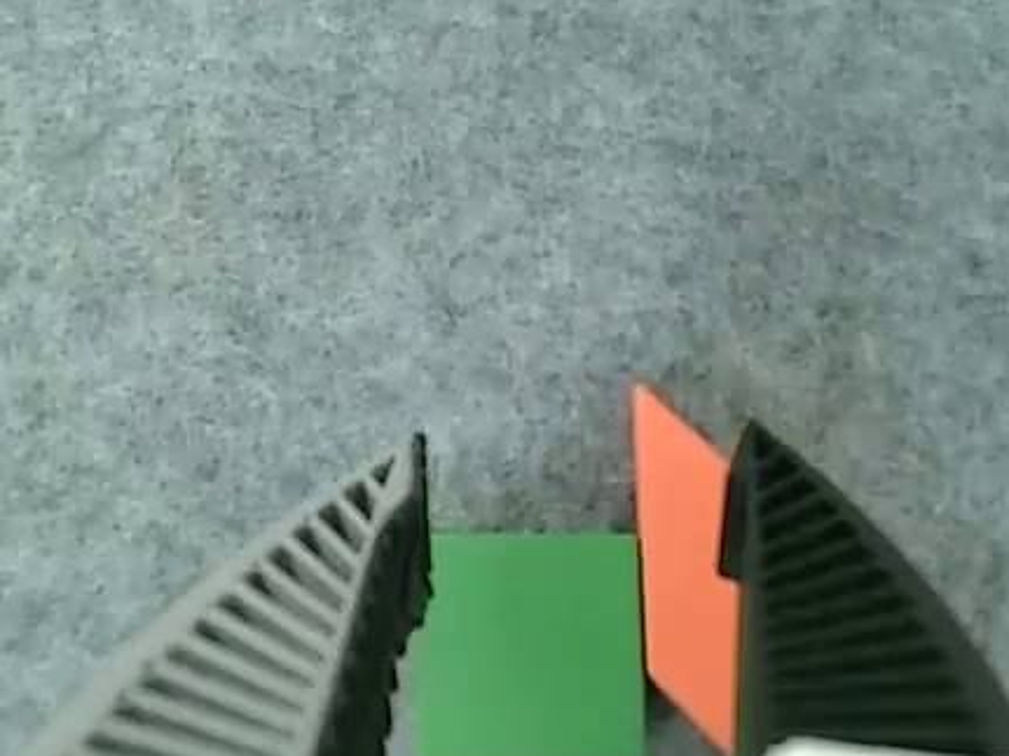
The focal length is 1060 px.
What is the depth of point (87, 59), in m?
0.20
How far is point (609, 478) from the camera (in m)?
0.18
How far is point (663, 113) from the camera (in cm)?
20.6
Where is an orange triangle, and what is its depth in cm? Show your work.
Position in the image: (691, 607)
Opposite edges: (676, 417), (698, 725)
Span in pixels = sqrt((698 - 676)**2 + (725 - 417)**2) = 309 px
Real span ~ 4.9 cm
Distance = focal length * real span / span in pixels = 1060 * 4.9 / 309 = 16.8 cm
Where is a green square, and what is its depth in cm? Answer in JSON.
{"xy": [530, 642], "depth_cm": 16.5}
